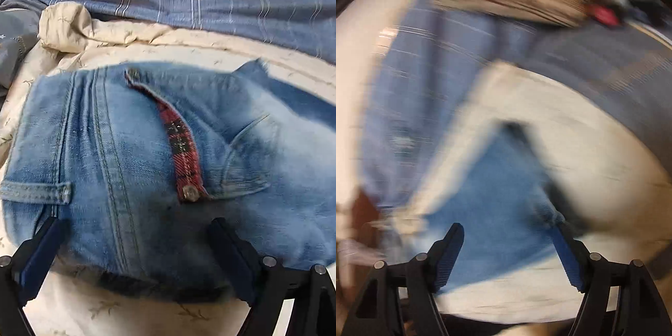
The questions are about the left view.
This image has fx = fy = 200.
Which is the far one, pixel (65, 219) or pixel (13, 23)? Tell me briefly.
Pixel (13, 23), by depth.
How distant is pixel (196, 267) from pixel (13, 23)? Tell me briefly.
Straight line: 47.3 centimeters.
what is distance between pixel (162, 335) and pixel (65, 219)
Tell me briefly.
10.6 centimeters
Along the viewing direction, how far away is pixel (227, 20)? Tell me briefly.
32.3 centimeters from the camera.
